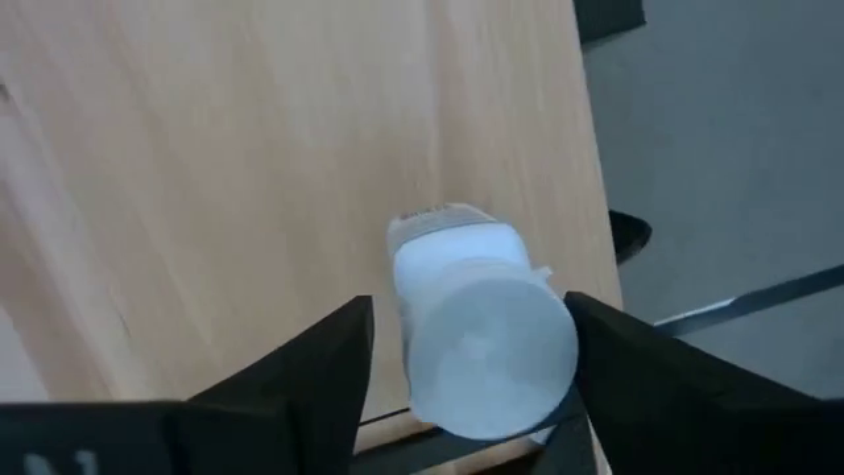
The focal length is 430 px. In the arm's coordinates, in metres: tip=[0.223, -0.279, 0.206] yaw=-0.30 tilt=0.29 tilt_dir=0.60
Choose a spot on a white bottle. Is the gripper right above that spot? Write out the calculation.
White bottle: at (478, 339)
Going straight down, the gripper lands at: (470, 313)
Gap right in the picture ≈ -0.005 m
Gap up in the picture ≈ 0.002 m
Picture right, in the arm's axes = (cos(yaw), sin(yaw)) = (cos(-0.30), sin(-0.30)) = (0.955, -0.296)
Picture up, in the arm's axes = (-sin(yaw), cos(yaw)) = (0.296, 0.955)
Move = gap right × picture right + gap up × picture up = -0.005 × (0.955, -0.296) + 0.002 × (0.296, 0.955) = (-0.004, 0.003) m
Target = tip + move = (0.223, -0.279) + (-0.004, 0.003) = (0.219, -0.276) m
Distance to move = √((-0.004)² + 0.003²) = 0.005 m
Lined up (within 0.02 m)? 0.005 < 0.02, so yes
